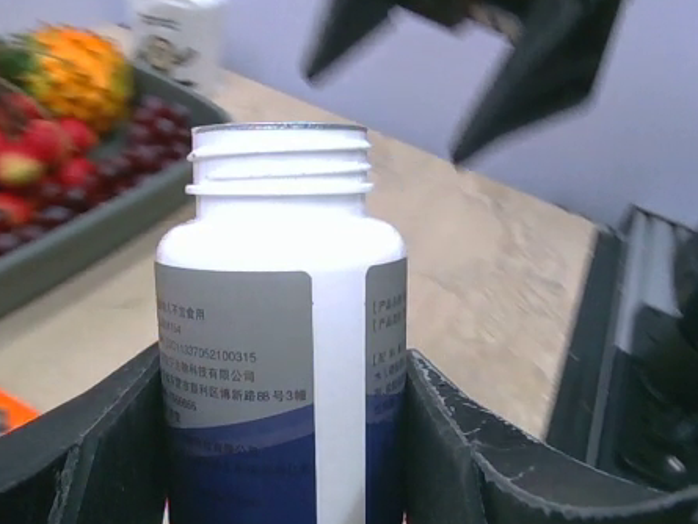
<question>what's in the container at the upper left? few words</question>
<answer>assorted fruit, red and orange</answer>
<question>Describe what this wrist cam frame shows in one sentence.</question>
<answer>A gripper holds a white plastic bottle with a grey and blue label over a beige tabletop, with a tray of fruit behind it and another dark gripper blurred at the upper right.</answer>
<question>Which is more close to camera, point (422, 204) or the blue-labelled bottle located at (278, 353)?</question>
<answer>The blue-labelled bottle located at (278, 353).</answer>
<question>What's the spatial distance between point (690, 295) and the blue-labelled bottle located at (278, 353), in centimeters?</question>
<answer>41.3 centimetres.</answer>
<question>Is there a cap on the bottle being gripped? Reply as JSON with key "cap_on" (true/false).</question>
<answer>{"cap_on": false}</answer>
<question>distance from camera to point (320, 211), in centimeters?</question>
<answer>10.8 centimetres.</answer>
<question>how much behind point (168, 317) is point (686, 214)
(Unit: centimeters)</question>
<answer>60.2 centimetres.</answer>
